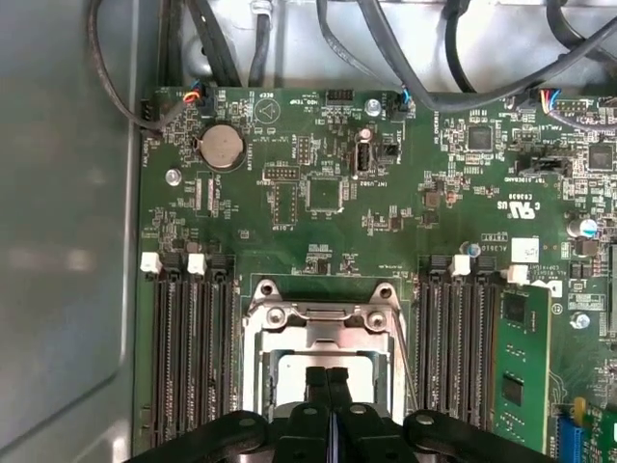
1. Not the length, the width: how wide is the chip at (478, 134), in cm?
1.2 centimetres
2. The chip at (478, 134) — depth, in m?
0.182 metres
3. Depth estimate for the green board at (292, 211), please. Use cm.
18.2 centimetres
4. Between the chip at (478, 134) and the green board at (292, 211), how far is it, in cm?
9.6 centimetres
